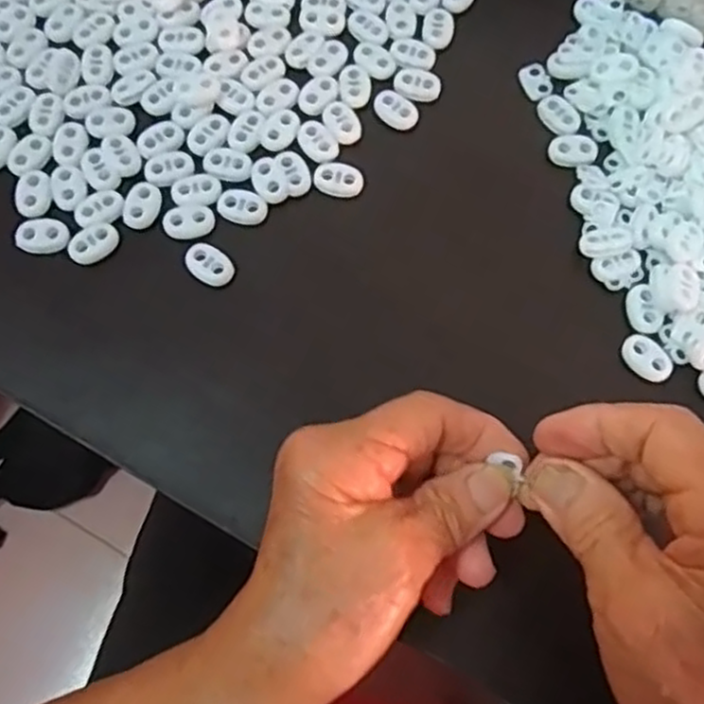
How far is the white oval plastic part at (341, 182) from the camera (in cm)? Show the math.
Edges: (313, 181), (364, 181)
Real size ≈ 2.4 cm
Apparent size = 364 − 313 = 51 px
Focal length ≈ 750 px
Distance = focal length × real size / apparent size = 750 × 2.4 / 51 = 35.3 cm
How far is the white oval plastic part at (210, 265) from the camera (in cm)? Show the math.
Edges: (187, 250), (231, 281)
Real size ≈ 2.3 cm
Apparent size = √((231 − 187)² + (281 − 250)²) = 54 px
Distance = focal length × real size / apparent size = 750 × 2.3 / 54 = 31.9 cm
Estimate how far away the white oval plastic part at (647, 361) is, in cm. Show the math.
Edges: (626, 338), (667, 379)
Real size ≈ 2.5 cm
Apparent size = √((667 − 626)² + (379 − 338)²) = 58 px
Distance = focal length × real size / apparent size = 750 × 2.5 / 58 = 32.3 cm
